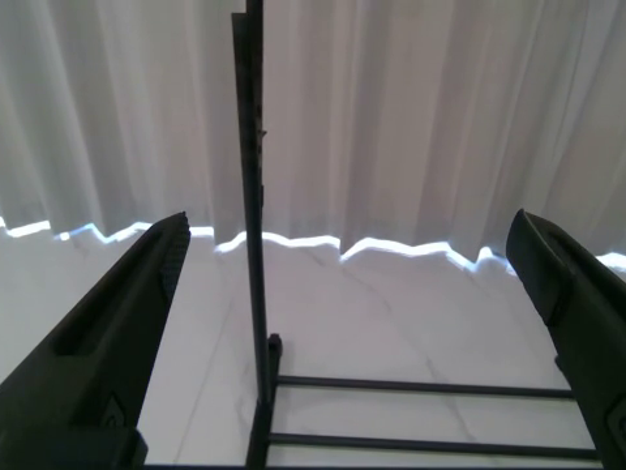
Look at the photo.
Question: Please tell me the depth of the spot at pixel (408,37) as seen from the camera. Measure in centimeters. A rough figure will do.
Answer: Looks like 112 centimeters.

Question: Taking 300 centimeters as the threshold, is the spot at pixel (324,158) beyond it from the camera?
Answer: no

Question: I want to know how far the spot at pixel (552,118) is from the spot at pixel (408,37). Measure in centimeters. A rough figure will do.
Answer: I'd say 46 centimeters.

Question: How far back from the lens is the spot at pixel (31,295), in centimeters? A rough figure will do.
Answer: About 116 centimeters.

